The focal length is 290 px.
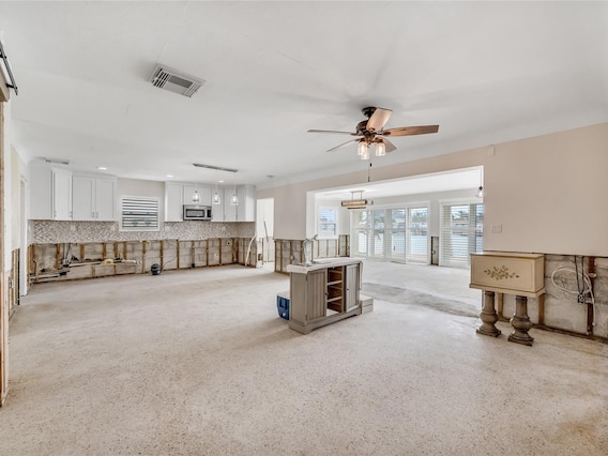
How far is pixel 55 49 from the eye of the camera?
89.4 inches

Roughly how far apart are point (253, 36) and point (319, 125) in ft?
5.99

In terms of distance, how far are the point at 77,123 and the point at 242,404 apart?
397 cm

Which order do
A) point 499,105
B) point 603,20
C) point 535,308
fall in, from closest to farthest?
point 603,20, point 499,105, point 535,308

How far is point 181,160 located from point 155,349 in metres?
3.87

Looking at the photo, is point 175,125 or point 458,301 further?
point 458,301

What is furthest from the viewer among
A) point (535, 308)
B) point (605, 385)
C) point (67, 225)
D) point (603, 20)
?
point (67, 225)

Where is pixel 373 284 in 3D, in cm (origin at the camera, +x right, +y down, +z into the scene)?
(164, 132, 677)

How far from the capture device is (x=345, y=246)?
12.5m

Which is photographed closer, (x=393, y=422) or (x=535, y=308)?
(x=393, y=422)

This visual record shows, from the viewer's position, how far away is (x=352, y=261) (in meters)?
4.33

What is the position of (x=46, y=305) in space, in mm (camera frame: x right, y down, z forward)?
(-4347, 1316, 5156)

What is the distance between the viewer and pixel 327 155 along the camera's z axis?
5.49 meters

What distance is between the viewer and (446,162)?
14.7ft

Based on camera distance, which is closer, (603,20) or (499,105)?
(603,20)

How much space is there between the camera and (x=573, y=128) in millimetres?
3368

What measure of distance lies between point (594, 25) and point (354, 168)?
4232 millimetres

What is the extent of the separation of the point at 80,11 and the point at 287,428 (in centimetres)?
300

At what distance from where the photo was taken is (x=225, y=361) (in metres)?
2.96

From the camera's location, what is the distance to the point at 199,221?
9.29 m

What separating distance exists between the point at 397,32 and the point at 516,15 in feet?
2.41

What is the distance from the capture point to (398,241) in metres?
10.7

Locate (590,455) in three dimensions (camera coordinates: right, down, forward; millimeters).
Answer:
(1729, 1371, 1677)
